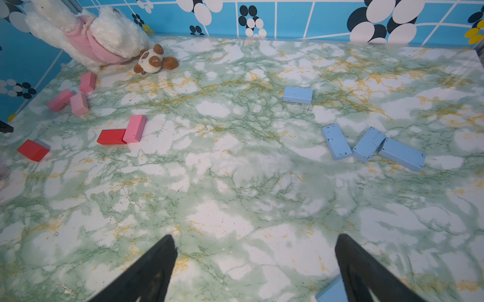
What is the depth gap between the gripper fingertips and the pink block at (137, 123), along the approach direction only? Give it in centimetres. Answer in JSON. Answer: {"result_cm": 29.3}
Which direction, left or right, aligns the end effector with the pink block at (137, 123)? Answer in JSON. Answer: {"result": "left"}
